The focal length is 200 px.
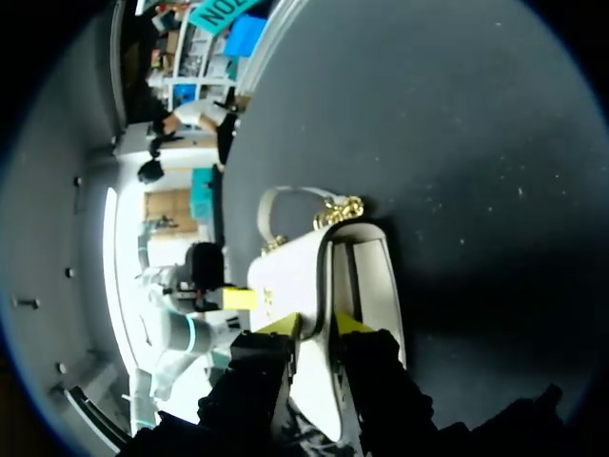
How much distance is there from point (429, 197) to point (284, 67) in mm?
319

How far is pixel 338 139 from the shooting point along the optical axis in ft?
0.528

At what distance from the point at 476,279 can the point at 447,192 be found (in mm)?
48

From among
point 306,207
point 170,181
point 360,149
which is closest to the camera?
point 360,149

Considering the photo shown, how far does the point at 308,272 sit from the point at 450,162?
10.4 cm

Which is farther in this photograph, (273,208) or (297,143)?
(273,208)

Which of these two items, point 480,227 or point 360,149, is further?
point 360,149

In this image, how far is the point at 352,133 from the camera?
14.5 cm

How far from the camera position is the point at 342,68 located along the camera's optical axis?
5.57 inches

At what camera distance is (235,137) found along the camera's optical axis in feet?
1.796

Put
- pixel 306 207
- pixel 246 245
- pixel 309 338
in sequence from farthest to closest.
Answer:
pixel 246 245
pixel 306 207
pixel 309 338

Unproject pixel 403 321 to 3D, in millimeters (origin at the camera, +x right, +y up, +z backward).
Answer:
(59, -56, -117)

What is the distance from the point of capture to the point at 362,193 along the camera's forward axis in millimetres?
145

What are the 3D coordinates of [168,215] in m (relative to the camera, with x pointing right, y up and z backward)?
(-2.279, 0.328, -2.555)

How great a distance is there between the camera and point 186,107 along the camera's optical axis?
1.350 meters

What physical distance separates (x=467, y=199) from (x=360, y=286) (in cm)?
8.4

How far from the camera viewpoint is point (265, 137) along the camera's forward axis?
1.027 ft

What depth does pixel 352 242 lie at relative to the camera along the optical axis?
0.130 metres

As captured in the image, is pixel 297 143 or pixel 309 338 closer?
pixel 309 338

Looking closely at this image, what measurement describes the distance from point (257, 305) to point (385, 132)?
0.214 metres

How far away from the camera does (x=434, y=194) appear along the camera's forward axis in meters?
0.097

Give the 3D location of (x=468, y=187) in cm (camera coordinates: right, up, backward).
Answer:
(7.8, 2.5, -7.8)

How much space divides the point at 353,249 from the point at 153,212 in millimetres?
3481
